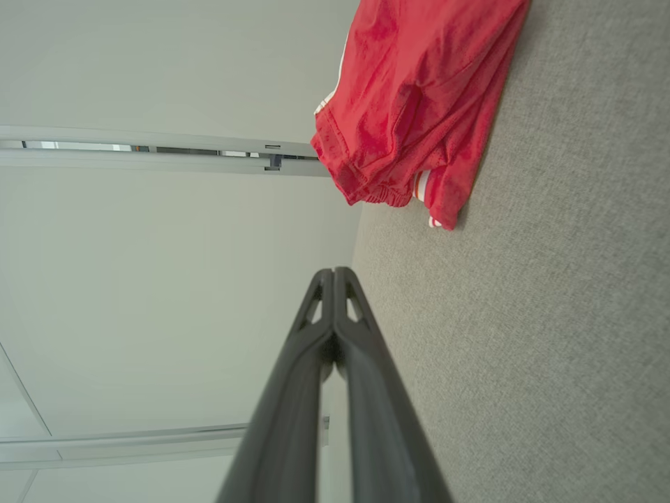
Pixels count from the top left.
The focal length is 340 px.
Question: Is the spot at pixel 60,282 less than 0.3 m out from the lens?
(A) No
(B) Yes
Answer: (A) No

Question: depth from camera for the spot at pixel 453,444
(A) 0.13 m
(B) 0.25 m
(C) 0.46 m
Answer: (B) 0.25 m

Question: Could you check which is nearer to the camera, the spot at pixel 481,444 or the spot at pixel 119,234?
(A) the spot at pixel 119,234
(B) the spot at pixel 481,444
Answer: (B) the spot at pixel 481,444

